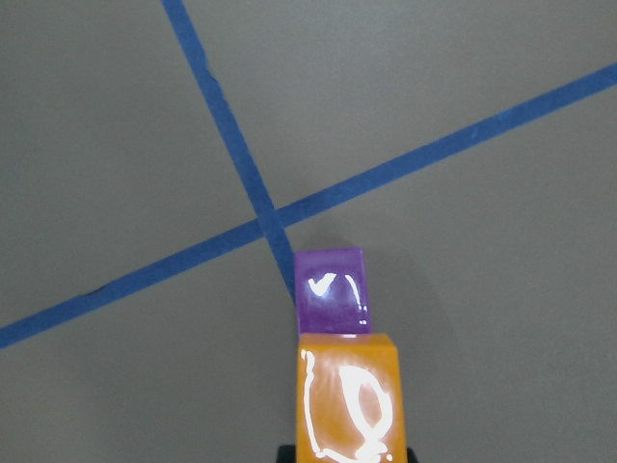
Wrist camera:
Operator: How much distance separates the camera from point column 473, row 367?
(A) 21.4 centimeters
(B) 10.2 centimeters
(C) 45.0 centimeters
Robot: A
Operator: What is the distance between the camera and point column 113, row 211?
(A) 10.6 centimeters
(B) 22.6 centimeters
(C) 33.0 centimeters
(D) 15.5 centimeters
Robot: B
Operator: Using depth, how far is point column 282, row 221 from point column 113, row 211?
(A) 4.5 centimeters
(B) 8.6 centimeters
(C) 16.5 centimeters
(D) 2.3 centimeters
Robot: B
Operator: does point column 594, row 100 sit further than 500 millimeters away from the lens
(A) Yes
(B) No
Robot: B
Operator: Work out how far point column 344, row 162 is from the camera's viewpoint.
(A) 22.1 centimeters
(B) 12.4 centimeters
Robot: A
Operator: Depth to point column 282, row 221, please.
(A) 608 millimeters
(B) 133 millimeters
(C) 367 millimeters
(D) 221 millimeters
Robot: D
